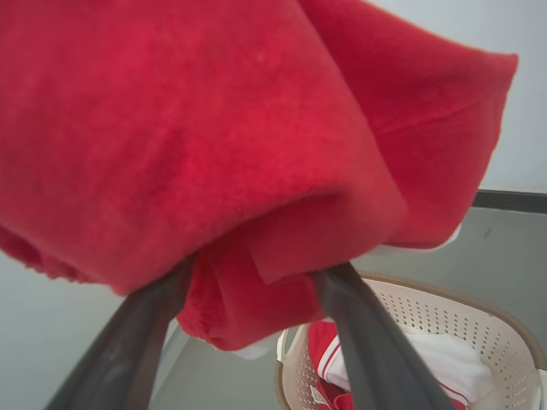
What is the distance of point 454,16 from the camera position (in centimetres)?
37.8

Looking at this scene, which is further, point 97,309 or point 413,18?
point 97,309

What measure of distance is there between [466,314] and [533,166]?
11.24 inches

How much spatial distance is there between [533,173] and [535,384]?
1.119 ft

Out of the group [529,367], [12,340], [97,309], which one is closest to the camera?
[529,367]

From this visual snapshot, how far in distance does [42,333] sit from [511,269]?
0.960 metres

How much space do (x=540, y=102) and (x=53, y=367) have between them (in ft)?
3.390

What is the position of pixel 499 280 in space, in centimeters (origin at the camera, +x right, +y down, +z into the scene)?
(40.3, 13.4, 49.2)

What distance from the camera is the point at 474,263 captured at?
1.747 ft

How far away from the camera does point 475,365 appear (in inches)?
15.89

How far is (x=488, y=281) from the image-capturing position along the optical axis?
0.500 metres

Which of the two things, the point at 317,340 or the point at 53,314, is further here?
the point at 53,314

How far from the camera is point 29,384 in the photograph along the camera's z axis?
0.530 m

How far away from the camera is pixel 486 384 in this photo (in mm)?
384

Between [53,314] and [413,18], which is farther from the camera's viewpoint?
[53,314]

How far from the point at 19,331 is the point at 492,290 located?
3.035ft

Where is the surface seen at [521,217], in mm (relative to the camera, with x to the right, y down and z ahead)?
(476, 23, 540)

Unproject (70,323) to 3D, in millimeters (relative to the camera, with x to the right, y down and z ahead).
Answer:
(-478, 279, 615)

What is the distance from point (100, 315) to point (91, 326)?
33 millimetres

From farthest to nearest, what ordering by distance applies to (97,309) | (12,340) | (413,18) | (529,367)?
(97,309), (12,340), (413,18), (529,367)

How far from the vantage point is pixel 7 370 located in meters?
0.494

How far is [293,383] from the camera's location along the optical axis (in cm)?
40.5

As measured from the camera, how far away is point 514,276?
1.589 feet
